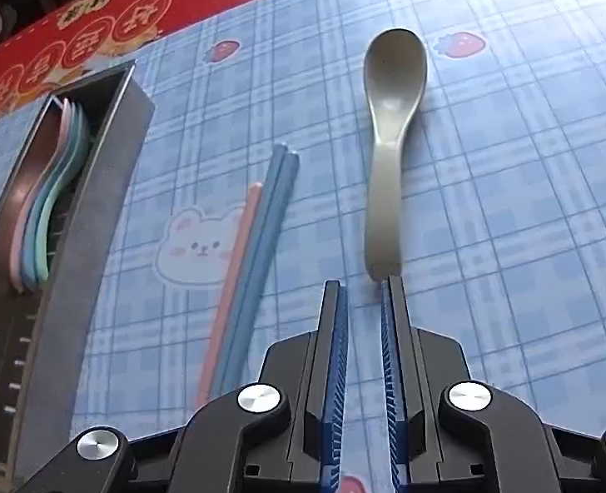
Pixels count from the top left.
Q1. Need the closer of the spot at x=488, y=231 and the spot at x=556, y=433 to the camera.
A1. spot at x=556, y=433

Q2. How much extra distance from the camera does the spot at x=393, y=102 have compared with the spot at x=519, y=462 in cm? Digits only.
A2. 19.5

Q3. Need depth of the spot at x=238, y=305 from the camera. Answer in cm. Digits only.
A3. 24.4

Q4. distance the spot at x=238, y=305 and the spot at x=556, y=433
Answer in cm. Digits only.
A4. 18.4

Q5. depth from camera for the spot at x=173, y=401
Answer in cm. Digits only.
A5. 23.9

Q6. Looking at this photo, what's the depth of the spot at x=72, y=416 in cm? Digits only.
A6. 25.7

